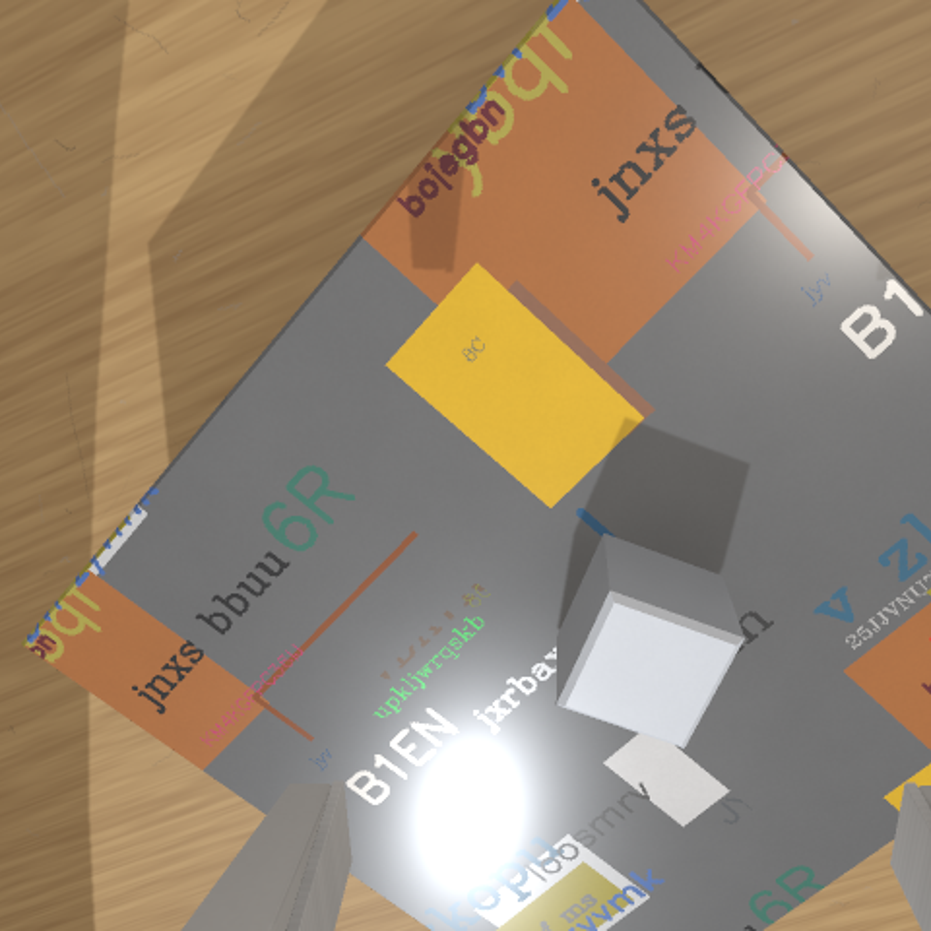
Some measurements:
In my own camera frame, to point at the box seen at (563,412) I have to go up.
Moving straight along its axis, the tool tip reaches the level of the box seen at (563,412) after 6.5 cm.
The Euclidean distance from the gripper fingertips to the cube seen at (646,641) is 4.1 cm.
